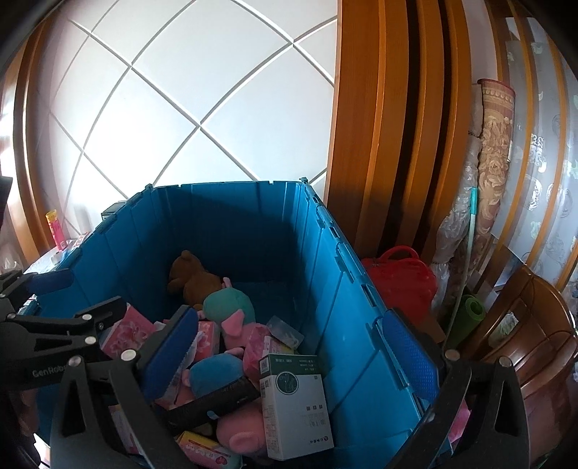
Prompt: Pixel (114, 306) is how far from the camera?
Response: 0.117 metres

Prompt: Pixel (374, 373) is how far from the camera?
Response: 0.149 metres

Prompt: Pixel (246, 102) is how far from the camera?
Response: 0.592 metres

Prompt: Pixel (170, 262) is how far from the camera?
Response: 0.530 metres

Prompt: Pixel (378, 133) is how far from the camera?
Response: 0.533 metres

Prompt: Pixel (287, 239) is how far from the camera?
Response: 0.573 metres

